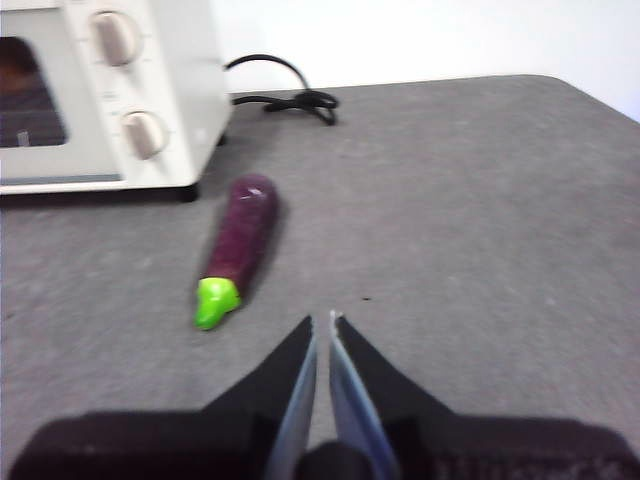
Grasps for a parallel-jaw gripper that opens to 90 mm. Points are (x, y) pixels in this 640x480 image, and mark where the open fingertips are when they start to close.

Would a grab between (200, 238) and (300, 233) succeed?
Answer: Yes

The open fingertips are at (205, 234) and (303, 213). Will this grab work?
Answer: Yes

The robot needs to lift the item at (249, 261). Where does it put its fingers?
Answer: [[203, 236], [293, 244]]

